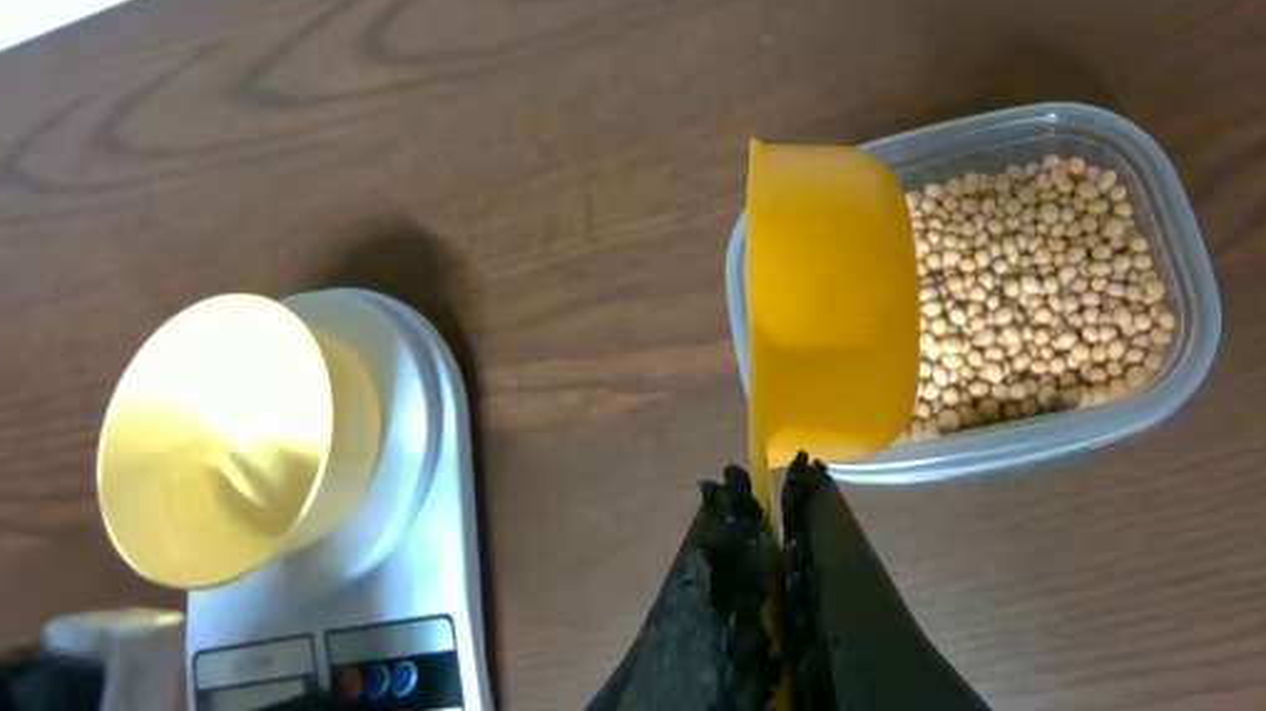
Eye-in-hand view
> Would a gripper nudging the bowl seen at (1008, 137) straight to the image's vertical midline push it left or right?
Left.
> Suppose the robot wants the bowl seen at (1008, 137) to leave its view as fast as possible. Should it rotate the camera right or left?
Left.
> If you cut the photo in half but wanted to keep the part of the scale seen at (349, 620), which half would you keep, left or right?
Left.
